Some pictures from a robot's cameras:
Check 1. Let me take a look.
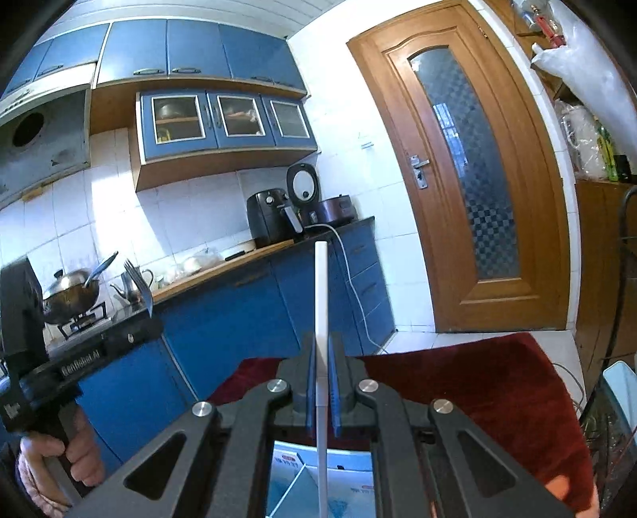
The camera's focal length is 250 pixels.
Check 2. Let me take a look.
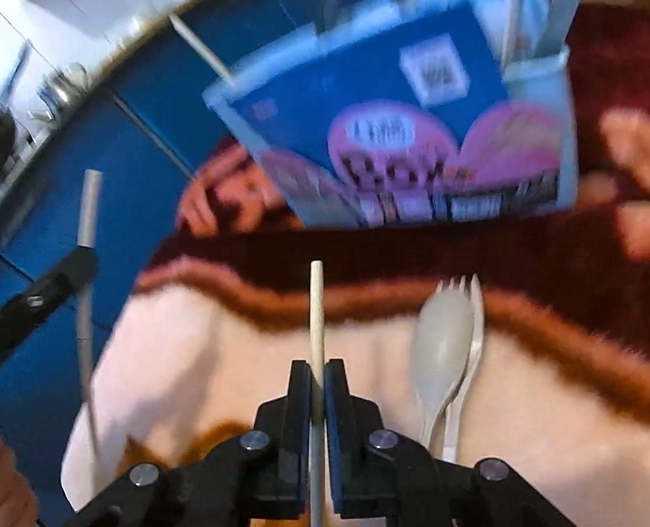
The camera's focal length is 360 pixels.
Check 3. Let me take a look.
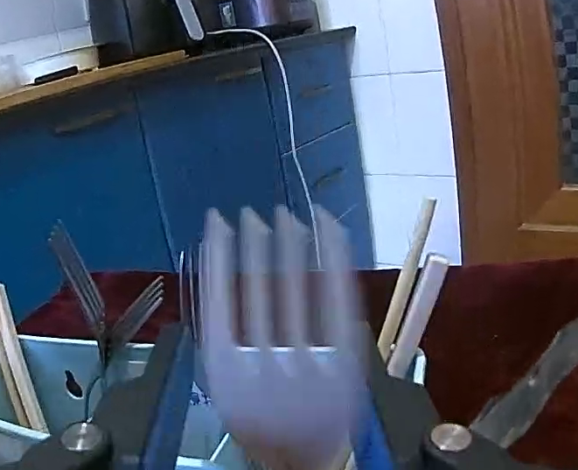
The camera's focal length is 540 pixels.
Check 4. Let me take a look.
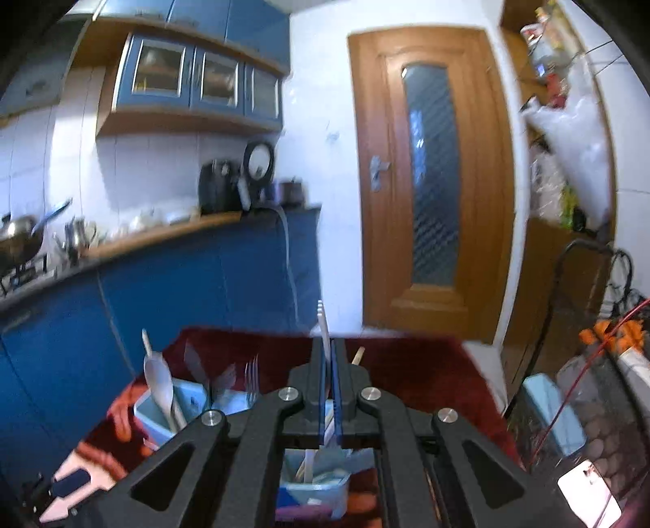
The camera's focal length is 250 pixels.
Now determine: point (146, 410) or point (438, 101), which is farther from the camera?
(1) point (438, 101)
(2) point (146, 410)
1
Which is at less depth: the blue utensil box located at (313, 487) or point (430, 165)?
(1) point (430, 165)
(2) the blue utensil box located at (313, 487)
2
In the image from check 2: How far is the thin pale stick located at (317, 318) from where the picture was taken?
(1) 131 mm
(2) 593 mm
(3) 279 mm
1
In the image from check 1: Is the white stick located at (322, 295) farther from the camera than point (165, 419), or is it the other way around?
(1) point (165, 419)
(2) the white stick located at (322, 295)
1
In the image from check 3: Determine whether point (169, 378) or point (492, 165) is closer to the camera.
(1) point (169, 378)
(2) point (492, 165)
1
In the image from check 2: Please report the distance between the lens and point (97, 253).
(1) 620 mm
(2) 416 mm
1
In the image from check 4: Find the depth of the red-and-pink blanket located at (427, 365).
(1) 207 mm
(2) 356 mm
2
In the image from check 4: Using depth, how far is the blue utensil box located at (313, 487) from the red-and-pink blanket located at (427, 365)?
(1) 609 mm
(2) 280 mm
2
